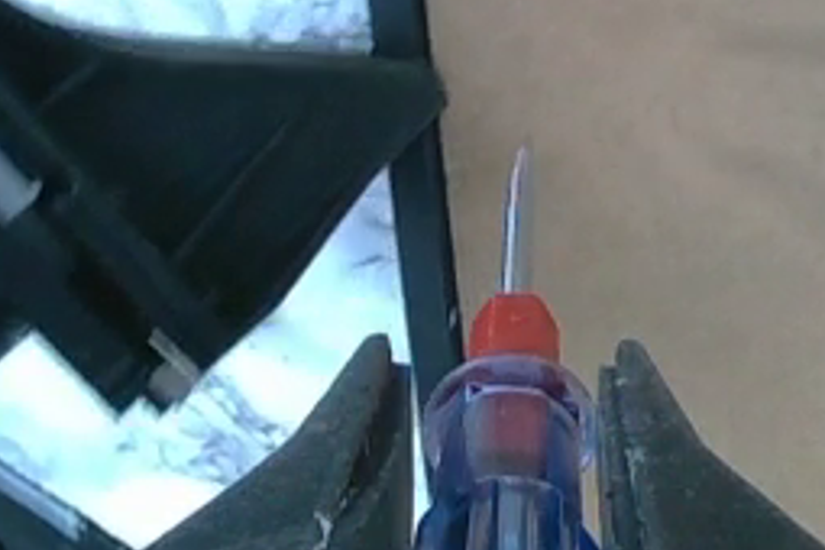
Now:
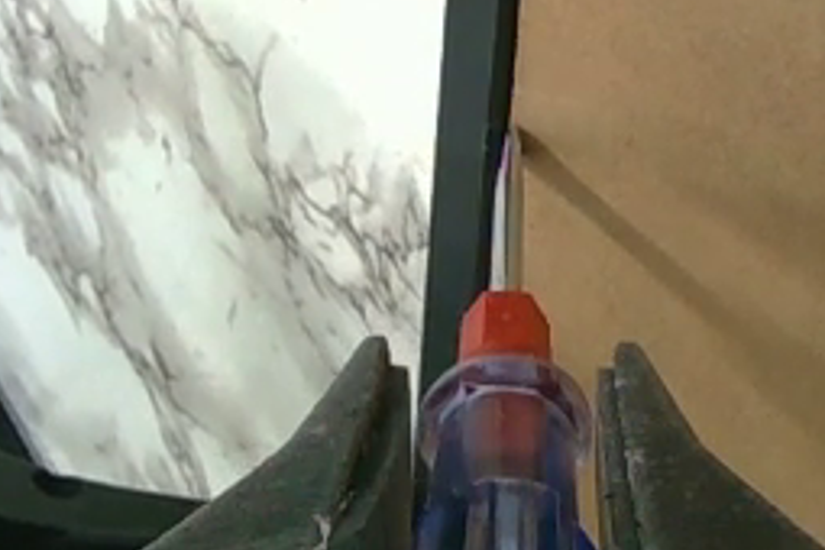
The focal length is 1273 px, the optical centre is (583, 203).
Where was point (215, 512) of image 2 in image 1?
on the gripper
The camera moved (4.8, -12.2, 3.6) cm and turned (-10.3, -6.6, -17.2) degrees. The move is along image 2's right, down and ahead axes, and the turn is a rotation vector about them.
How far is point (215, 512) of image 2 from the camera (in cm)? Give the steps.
Match in image 1: it moves with the camera, so can't triangulate
Estimated depth ≈ 9.4 cm
